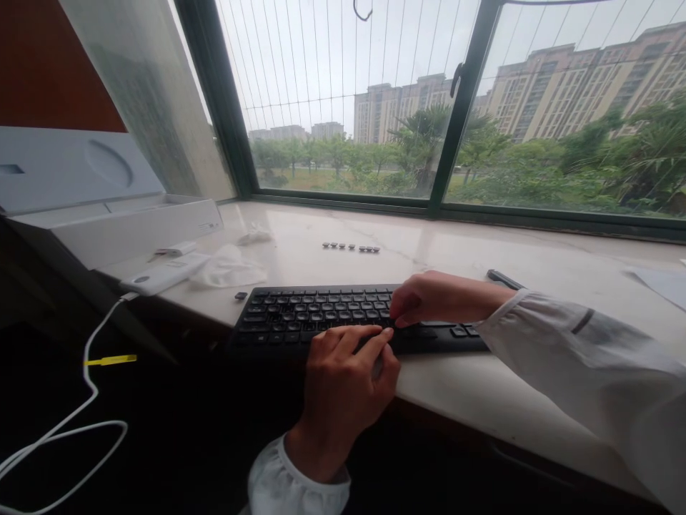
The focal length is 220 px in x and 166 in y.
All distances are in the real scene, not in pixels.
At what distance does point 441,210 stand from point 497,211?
7.06 inches

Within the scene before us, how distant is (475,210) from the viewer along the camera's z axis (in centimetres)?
77.1

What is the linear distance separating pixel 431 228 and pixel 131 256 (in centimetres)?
83.9

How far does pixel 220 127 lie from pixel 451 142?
3.069ft

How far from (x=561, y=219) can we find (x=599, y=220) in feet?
0.273

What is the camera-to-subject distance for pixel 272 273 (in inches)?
17.89

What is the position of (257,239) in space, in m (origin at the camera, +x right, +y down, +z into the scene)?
(-0.242, -0.067, 0.623)

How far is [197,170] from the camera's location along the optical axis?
1.749 metres

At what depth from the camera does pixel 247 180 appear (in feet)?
3.591

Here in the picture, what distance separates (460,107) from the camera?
23.43 inches

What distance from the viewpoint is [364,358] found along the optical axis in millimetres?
219

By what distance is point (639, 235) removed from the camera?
2.067 feet

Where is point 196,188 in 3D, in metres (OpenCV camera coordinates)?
(-1.229, -0.761, 1.853)

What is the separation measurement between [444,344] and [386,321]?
0.077 meters

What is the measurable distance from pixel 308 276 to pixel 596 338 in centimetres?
37.4

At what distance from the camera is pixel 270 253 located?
552 millimetres

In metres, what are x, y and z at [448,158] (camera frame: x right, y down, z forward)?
(0.317, -0.395, 0.664)

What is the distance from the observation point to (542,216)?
696 millimetres
